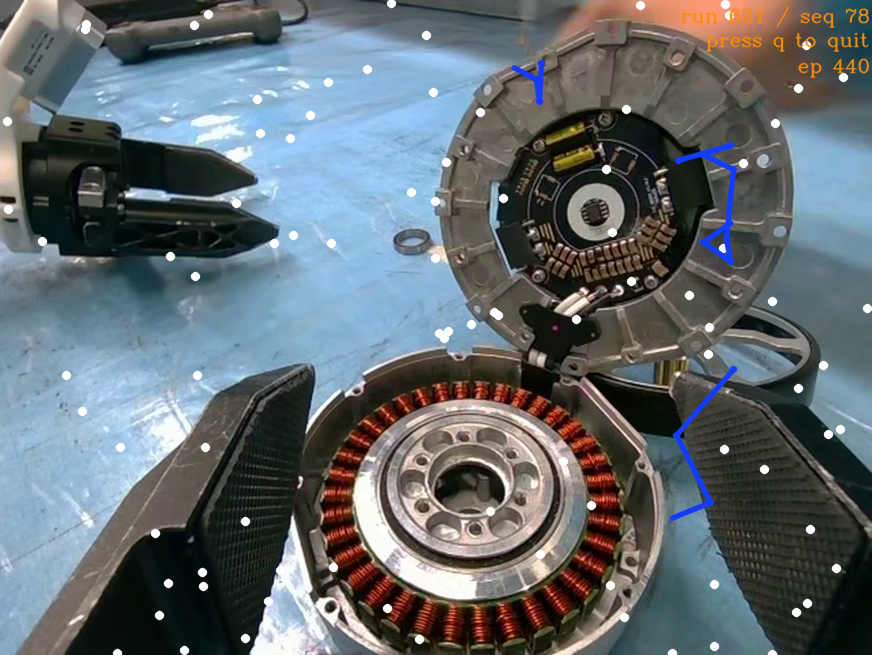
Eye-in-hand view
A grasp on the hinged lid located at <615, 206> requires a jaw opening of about 9.0 centimeters.
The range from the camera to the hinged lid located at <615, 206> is 14.7 centimeters.
